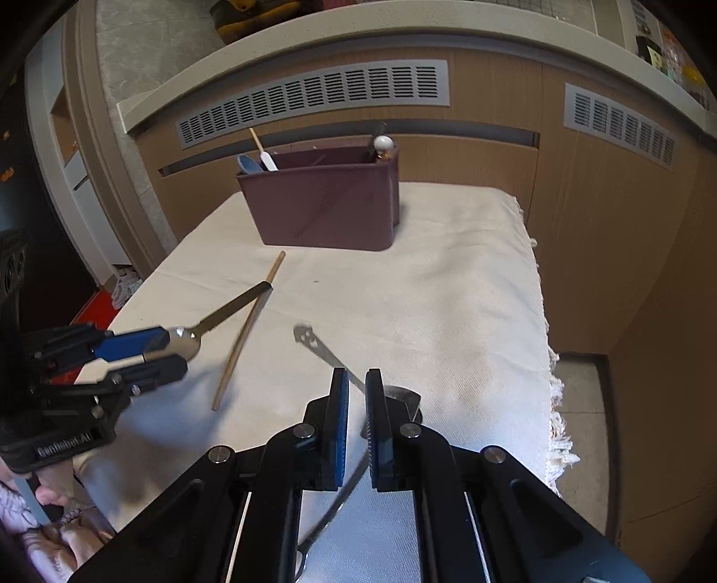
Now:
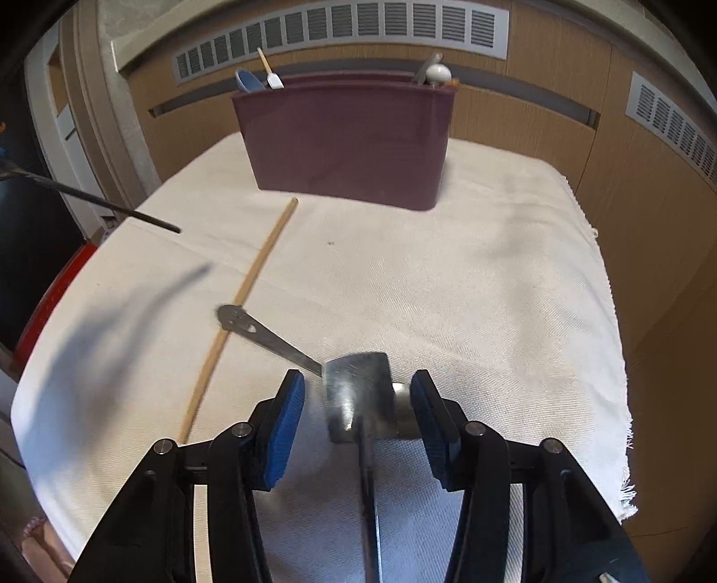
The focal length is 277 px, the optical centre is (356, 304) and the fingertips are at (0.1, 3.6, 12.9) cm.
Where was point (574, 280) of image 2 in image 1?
[496, 285]
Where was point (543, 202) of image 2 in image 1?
[482, 226]
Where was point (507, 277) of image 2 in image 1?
[440, 289]
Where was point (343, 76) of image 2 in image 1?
[318, 151]
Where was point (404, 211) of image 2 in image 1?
[367, 252]
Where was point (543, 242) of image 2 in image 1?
[472, 260]
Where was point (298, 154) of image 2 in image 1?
[289, 218]
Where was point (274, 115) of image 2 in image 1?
[270, 191]
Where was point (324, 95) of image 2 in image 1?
[302, 177]
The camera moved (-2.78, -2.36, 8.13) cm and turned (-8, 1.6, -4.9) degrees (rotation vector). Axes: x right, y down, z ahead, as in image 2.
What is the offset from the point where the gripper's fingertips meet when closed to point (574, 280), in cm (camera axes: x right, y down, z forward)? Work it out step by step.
Match in image 1: (496, 285)
Lens distortion: too large to triangulate
Depth by eye ≈ 14.9 cm
Right of the camera ≈ 15.2 cm
Down from the camera ≈ -1.6 cm
Offset = (right, down, depth) − fingertips = (15.2, -1.6, 14.9) − (0.1, 3.6, 12.9) = (15.1, -5.2, 2.0) cm
If I closed now, would that point be between the fingertips? no
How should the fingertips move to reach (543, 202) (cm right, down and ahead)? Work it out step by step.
Match in image 1: (482, 226)
Lens distortion: too large to triangulate
Depth by eye ≈ 21.3 cm
Right of the camera ≈ 18.4 cm
Down from the camera ≈ -10.1 cm
Offset = (right, down, depth) − fingertips = (18.4, -10.1, 21.3) − (0.1, 3.6, 12.9) = (18.3, -13.7, 8.4) cm
If I closed now, would that point be between the fingertips? no
